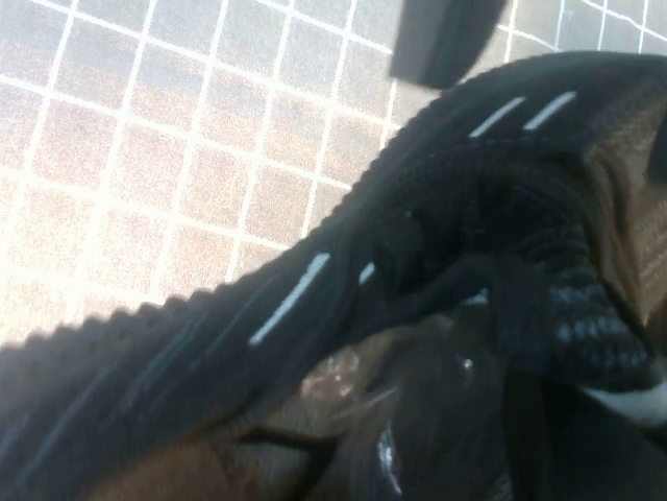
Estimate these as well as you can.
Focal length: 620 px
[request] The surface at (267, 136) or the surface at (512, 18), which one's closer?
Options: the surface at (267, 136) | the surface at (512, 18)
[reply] the surface at (267, 136)
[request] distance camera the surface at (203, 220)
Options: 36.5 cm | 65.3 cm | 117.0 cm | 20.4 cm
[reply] 36.5 cm
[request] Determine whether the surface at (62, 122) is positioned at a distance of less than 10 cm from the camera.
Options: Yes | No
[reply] No
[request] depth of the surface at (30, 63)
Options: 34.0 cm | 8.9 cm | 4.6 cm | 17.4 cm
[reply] 34.0 cm
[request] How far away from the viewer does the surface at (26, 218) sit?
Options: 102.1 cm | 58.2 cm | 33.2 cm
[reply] 33.2 cm
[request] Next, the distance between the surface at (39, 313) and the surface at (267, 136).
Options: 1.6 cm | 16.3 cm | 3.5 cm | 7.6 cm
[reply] 16.3 cm
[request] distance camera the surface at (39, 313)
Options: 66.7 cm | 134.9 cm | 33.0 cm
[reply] 33.0 cm
